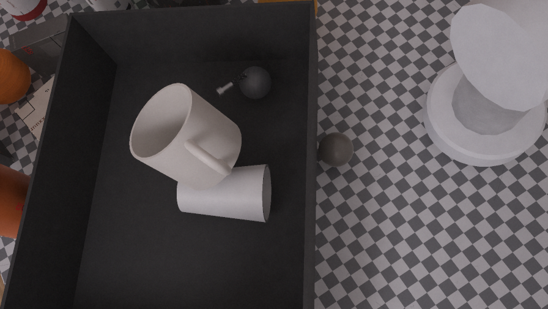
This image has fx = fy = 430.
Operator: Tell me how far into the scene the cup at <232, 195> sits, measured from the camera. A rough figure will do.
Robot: about 48 centimetres
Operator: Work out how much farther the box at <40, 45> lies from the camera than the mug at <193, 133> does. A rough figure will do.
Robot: about 17 centimetres
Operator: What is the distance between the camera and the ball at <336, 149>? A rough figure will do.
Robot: about 51 centimetres
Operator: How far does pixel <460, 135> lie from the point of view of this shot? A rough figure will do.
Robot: about 50 centimetres
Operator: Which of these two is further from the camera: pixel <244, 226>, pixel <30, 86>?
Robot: pixel <30, 86>
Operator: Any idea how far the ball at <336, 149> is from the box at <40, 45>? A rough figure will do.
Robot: about 43 centimetres
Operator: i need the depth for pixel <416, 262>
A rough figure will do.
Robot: about 50 centimetres
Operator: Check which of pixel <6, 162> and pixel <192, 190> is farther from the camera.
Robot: pixel <6, 162>
